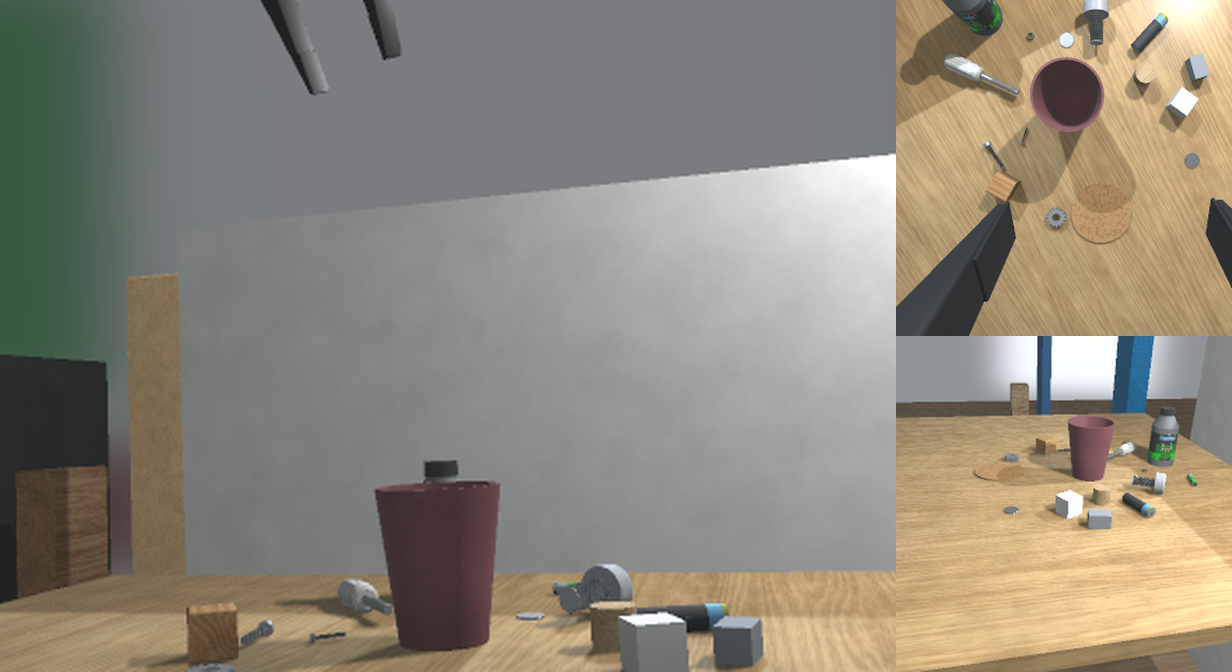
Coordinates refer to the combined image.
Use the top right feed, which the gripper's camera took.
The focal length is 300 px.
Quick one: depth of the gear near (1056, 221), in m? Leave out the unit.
0.480
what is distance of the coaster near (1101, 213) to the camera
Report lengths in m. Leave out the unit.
0.479
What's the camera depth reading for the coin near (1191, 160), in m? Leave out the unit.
0.464
